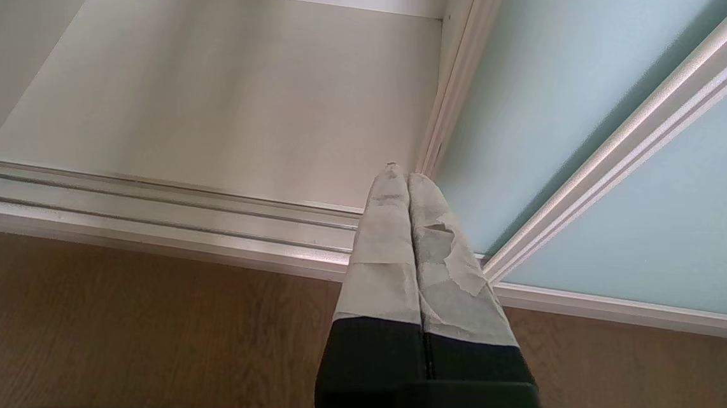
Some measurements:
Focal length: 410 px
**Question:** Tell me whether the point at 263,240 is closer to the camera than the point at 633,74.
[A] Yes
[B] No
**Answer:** B

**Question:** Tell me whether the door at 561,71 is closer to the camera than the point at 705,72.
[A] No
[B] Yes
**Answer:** A

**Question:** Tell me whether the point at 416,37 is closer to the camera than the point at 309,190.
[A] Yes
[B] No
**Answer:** B

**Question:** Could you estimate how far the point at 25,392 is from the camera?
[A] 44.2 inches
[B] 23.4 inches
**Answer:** B

